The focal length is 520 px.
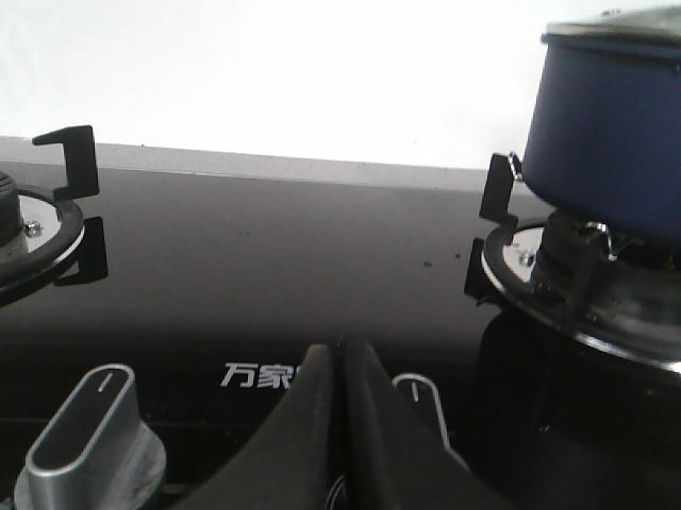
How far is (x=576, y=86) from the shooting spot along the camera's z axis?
25.6cm

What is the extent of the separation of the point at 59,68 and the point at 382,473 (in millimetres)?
549

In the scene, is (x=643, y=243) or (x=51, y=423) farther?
(x=643, y=243)

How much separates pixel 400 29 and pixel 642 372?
1.232 ft

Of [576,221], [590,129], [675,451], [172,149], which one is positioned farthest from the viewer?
[172,149]

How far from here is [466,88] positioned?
53.2cm

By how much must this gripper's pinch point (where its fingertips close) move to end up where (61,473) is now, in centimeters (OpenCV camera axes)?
(-7.0, 2.7, 1.6)

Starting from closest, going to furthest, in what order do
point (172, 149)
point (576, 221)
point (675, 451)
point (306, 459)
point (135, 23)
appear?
1. point (306, 459)
2. point (675, 451)
3. point (576, 221)
4. point (135, 23)
5. point (172, 149)

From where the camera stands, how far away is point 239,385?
0.734ft

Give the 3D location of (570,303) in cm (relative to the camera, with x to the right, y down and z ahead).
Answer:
(11.7, 3.6, 27.0)

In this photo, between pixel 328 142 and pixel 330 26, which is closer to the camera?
pixel 330 26

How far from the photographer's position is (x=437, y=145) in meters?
0.556

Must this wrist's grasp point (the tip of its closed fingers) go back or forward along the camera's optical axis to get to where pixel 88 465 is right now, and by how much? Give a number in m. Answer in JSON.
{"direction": "forward", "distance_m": 0.023}

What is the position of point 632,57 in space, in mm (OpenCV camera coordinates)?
(125, -76, 228)

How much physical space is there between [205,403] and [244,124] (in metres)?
0.374

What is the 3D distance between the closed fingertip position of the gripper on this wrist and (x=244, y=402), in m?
0.112

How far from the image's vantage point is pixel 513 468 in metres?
0.198

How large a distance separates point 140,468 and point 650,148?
236mm

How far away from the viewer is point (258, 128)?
0.540m

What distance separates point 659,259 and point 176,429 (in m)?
0.238

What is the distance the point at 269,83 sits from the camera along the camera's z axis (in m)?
0.521

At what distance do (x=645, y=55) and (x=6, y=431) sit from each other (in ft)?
0.955

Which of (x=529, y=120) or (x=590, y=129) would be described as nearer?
(x=590, y=129)

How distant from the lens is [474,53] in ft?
1.703

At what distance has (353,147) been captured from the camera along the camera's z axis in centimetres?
55.2

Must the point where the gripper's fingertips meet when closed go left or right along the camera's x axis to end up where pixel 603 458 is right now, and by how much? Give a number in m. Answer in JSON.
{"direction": "right", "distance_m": 0.103}

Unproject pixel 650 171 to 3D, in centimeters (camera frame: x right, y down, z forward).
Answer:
(13.7, -2.8, 23.5)
